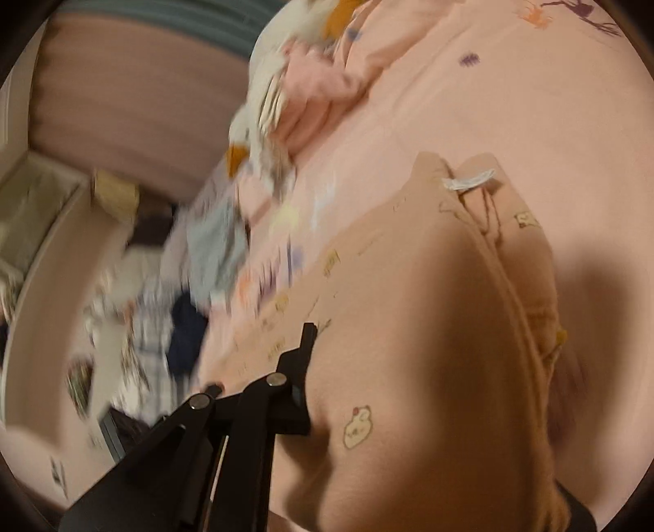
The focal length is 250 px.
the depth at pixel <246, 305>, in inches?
about 17.3 inches
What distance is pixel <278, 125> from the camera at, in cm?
about 35.0 centimeters
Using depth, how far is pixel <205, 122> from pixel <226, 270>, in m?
about 1.006 meters
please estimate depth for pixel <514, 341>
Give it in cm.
about 7.2 centimeters
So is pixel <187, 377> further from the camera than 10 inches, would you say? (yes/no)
yes
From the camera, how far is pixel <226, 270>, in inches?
about 21.8 inches
